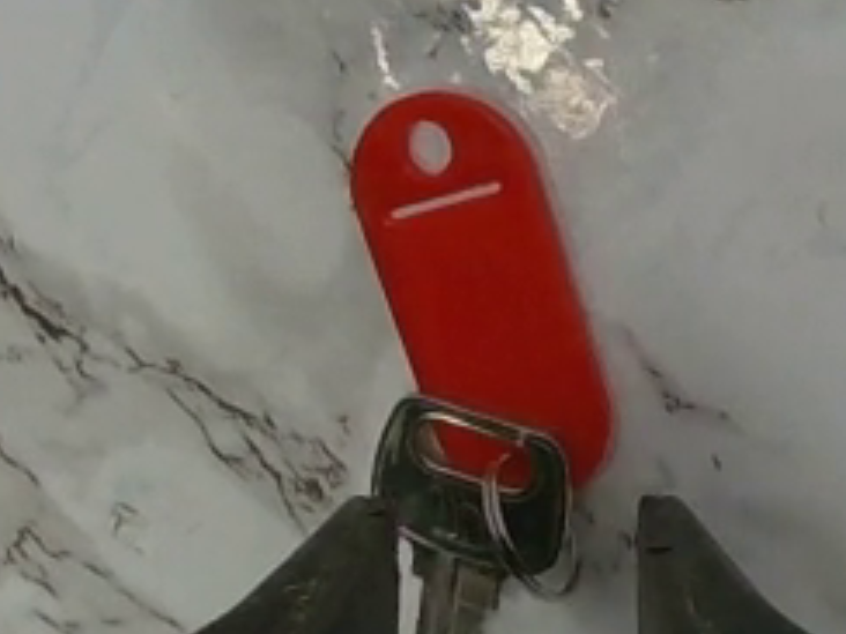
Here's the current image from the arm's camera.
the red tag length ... 1.5 inches.
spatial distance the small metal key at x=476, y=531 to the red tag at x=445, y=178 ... 1.7 inches.
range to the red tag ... 6.0 inches.
